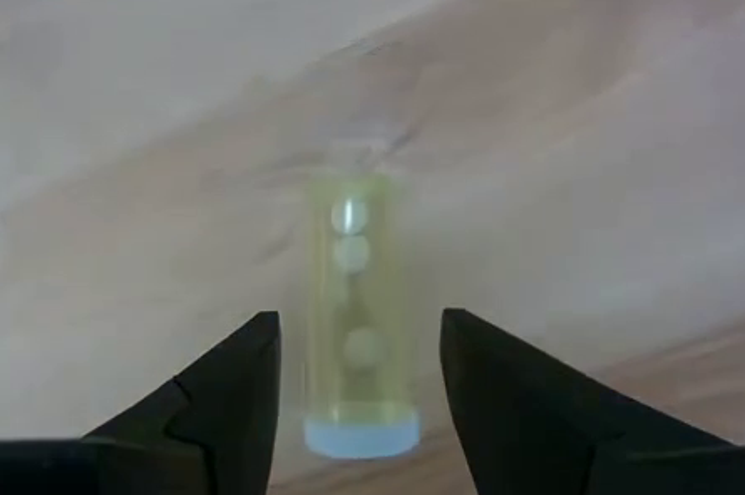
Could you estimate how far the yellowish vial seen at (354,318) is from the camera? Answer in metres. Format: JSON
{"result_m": 0.139}
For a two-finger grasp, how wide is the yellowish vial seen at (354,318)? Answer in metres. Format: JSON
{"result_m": 0.024}
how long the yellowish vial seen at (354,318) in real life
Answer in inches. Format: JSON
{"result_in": 2.8}
